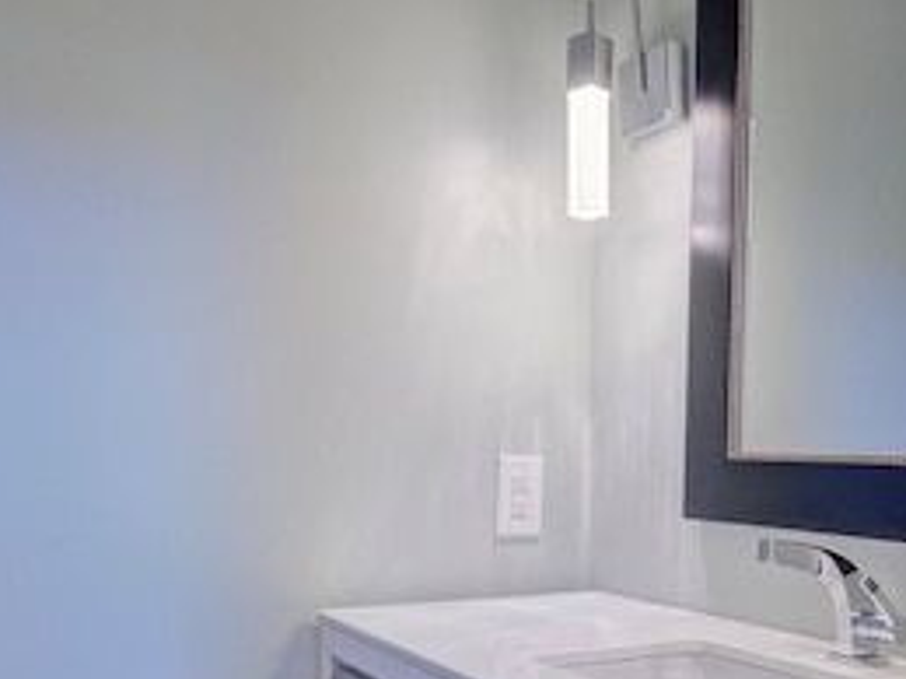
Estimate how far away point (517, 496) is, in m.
1.668
